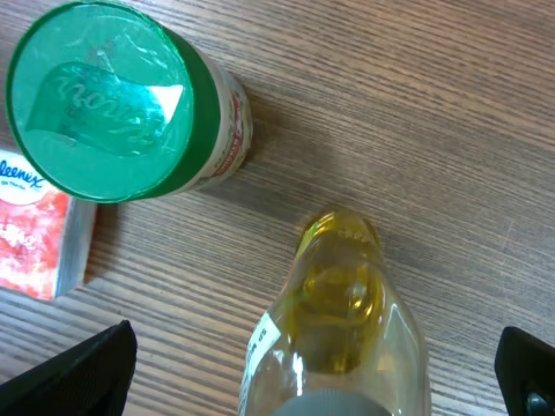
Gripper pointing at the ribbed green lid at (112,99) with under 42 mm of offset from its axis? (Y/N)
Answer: N.
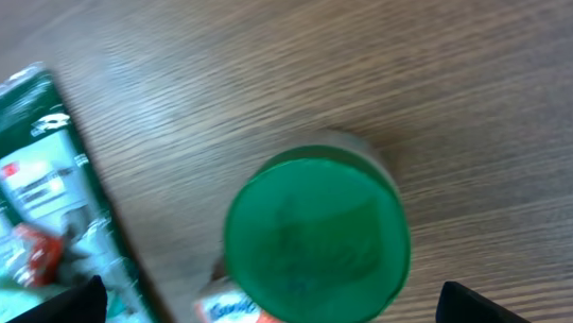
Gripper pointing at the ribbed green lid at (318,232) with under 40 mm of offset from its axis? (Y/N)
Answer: Y.
